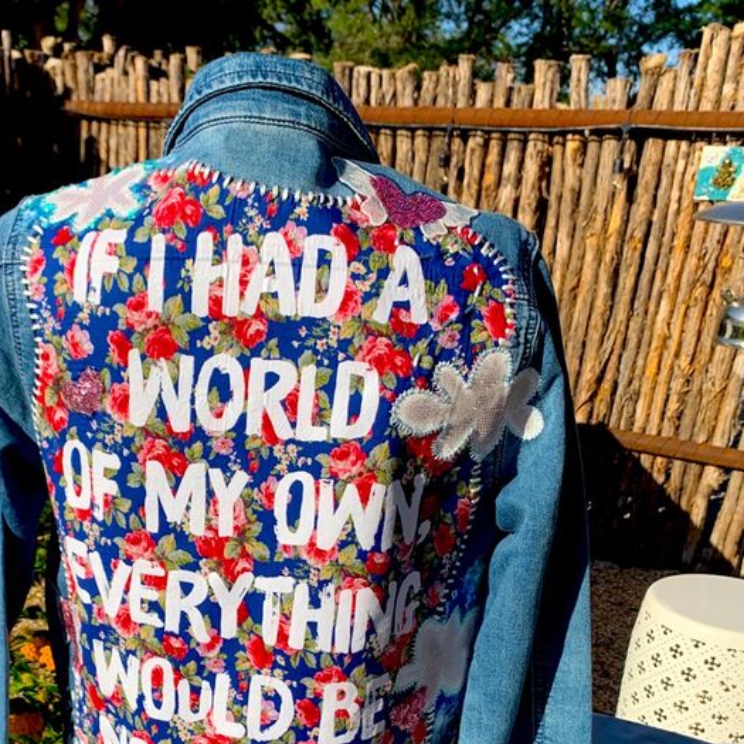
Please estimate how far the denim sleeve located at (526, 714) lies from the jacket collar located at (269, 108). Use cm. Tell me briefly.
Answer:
About 51.8 centimetres, straight-line.
